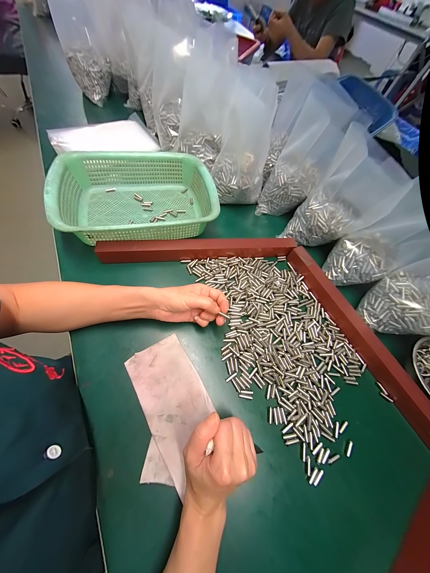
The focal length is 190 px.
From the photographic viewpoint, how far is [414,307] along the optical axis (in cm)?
31.0

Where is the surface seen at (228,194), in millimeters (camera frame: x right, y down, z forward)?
(34, -221, 454)

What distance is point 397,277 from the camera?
1.099ft

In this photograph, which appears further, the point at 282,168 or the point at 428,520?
the point at 282,168

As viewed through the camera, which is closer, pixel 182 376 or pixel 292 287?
pixel 182 376

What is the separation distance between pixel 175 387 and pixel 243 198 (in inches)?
16.98

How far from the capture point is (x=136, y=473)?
9.18 inches

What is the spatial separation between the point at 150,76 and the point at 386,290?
77.6 cm

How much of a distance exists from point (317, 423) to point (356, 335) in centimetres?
17.0

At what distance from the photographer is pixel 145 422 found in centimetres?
26.0

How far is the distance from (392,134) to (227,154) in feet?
2.080

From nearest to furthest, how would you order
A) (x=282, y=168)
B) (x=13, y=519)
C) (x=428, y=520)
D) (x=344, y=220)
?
(x=13, y=519) < (x=428, y=520) < (x=344, y=220) < (x=282, y=168)

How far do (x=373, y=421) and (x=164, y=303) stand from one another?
1.242 ft

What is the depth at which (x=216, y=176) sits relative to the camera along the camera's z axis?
44.6 centimetres

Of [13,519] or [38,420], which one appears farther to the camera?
[38,420]

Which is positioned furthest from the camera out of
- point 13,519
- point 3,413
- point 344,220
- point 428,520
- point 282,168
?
point 282,168

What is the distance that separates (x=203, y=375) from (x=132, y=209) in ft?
1.285

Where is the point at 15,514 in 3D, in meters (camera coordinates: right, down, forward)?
(-0.127, 0.145, 0.121)

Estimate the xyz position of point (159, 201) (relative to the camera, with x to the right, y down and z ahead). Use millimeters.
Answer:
(-137, -210, 465)

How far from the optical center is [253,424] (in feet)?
0.913

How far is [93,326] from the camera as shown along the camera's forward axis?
1.002ft

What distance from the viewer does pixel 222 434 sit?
20.0cm

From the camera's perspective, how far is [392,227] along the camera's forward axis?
31.7 cm
